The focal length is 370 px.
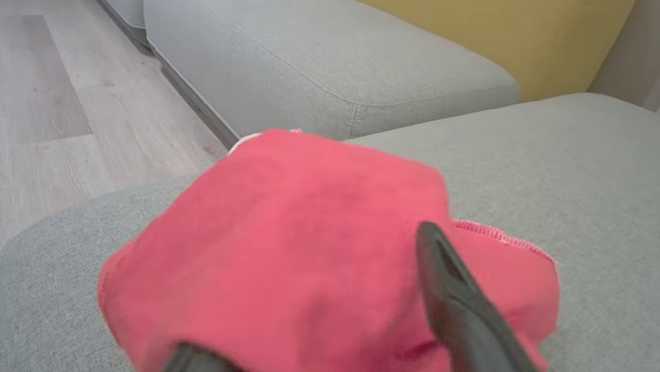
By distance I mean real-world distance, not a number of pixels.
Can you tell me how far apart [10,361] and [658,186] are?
2.097 feet

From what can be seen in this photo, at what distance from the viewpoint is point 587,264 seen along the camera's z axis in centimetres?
30.6

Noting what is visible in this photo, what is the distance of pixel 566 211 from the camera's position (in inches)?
14.47

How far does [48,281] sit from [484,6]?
1048 mm

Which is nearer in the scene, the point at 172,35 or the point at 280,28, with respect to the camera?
the point at 280,28

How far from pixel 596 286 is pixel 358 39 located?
667mm

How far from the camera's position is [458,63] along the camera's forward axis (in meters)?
0.790

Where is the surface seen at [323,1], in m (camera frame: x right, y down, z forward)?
(-0.017, -0.514, 1.032)

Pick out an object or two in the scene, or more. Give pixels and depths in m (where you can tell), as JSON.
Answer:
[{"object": "red clothing", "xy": [288, 258]}, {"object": "seat", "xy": [657, 244], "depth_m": 0.344}]

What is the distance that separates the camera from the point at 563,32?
85.3cm

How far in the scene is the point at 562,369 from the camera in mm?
225

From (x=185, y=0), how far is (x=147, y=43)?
59.4 centimetres

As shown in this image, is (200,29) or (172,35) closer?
(200,29)

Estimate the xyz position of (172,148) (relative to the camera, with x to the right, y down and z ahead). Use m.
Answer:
(-0.425, -0.102, 1.038)

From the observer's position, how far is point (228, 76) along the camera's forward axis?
87.0cm

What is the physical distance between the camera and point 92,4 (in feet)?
6.701

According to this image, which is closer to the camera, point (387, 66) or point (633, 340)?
point (633, 340)

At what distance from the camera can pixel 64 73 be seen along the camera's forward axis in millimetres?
1327
